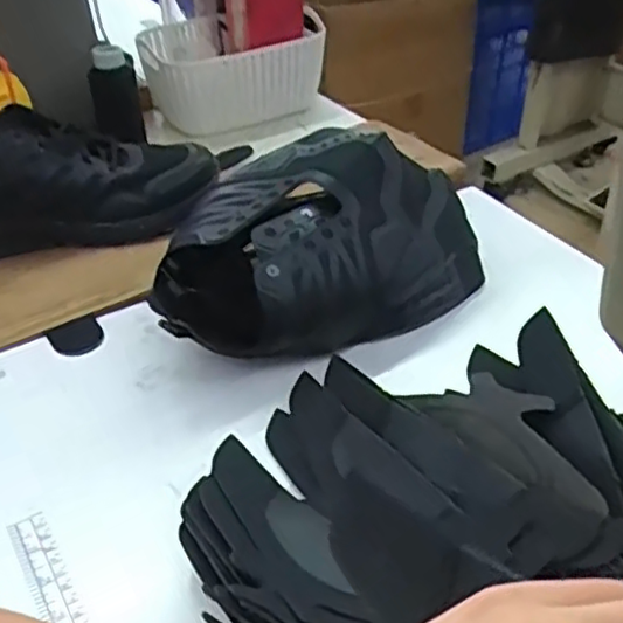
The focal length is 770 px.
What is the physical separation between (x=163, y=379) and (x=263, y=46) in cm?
49.8

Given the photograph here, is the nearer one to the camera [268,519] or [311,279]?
[268,519]

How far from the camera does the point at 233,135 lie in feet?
3.038

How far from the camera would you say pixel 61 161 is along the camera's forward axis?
684 mm

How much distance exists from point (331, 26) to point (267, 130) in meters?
0.881

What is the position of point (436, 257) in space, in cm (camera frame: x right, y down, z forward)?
(9.6, -4.1, 59.3)

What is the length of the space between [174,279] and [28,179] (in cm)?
22.6

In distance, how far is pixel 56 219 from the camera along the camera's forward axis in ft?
2.177

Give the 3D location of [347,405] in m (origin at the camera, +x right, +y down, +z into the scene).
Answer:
(0.023, 0.060, 0.491)

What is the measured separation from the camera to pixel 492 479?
0.422 meters

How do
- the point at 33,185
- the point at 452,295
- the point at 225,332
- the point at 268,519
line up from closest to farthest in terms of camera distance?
the point at 268,519
the point at 225,332
the point at 452,295
the point at 33,185

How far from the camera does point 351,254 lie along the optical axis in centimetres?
55.9

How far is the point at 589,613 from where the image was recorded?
171 millimetres

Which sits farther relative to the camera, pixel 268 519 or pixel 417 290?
pixel 417 290

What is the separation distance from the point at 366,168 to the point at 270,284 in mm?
129

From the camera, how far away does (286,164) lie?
2.018 feet

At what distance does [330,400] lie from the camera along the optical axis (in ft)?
1.654

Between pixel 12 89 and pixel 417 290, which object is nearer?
pixel 417 290

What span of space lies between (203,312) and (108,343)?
103 mm

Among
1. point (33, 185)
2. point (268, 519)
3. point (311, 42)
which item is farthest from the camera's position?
point (311, 42)

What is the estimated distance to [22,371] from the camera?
569 millimetres

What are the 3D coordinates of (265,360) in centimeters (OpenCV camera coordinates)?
(-3.3, 3.6, 55.7)

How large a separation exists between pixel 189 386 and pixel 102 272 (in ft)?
0.534
